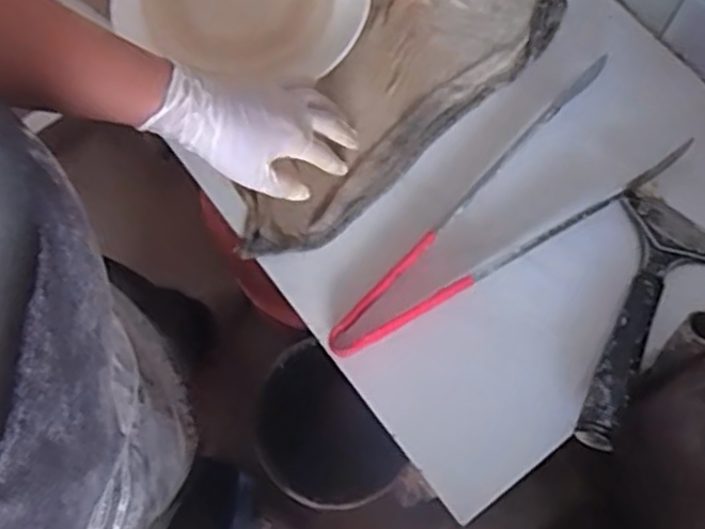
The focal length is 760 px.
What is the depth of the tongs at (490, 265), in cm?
60.3
